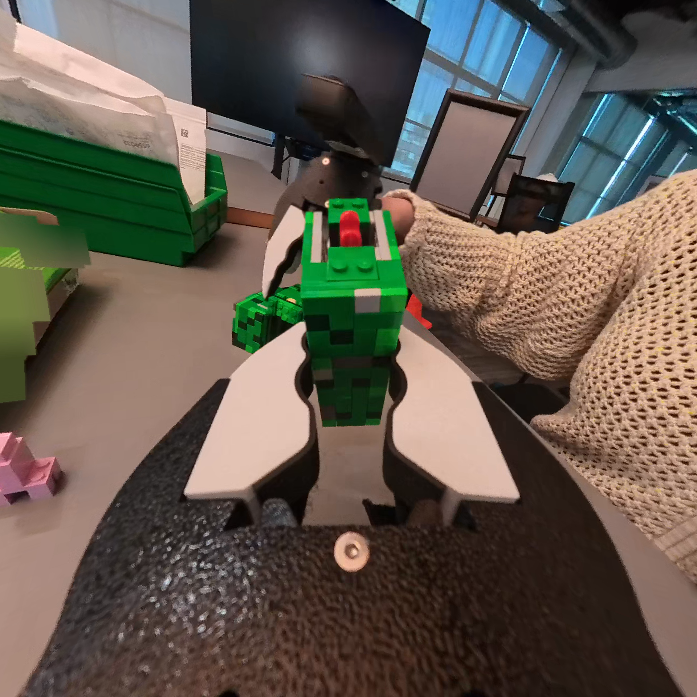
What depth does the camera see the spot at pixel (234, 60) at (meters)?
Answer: Approximately 1.958 meters
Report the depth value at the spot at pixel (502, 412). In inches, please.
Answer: Approximately 3.2 inches
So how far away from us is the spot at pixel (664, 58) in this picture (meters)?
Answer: Approximately 3.391 meters
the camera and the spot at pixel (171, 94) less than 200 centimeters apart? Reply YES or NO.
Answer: NO
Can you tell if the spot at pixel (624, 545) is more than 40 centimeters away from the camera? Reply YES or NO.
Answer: NO
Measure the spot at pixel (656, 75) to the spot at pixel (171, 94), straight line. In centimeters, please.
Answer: Approximately 545.1 centimeters
